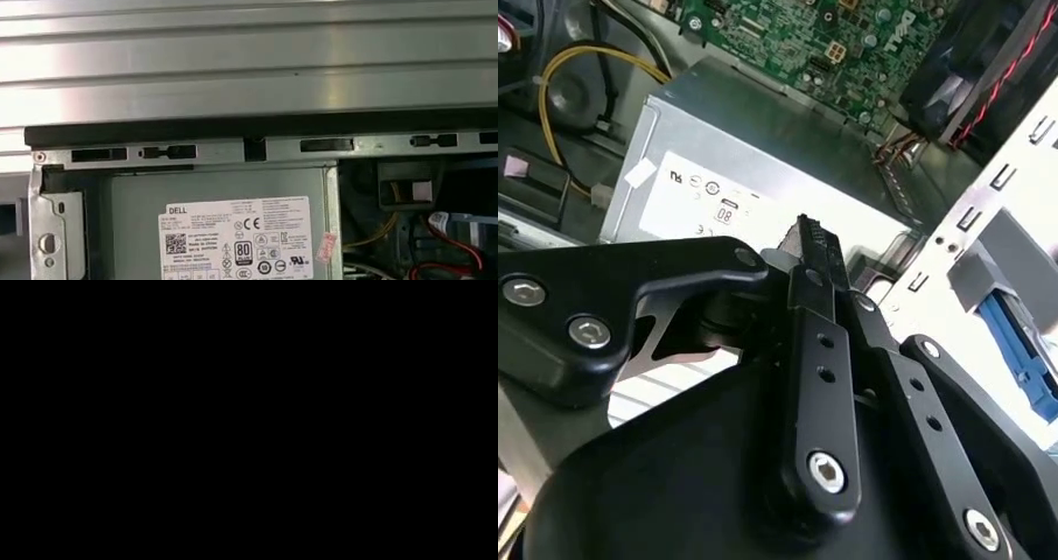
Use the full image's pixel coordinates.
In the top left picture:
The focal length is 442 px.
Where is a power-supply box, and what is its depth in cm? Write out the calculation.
Position in the image: (220, 243)
Opposite edges: (113, 250), (324, 239)
Size in the image = √((324 − 113)² + (250 − 239)²) = 211 px
Physical size ≈ 10.7 cm
Depth = focal length × physical size / size in the image = 442 × 10.7 / 211 = 22.4 cm
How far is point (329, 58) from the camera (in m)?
0.386
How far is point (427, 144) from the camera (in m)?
0.216
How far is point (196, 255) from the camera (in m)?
0.223
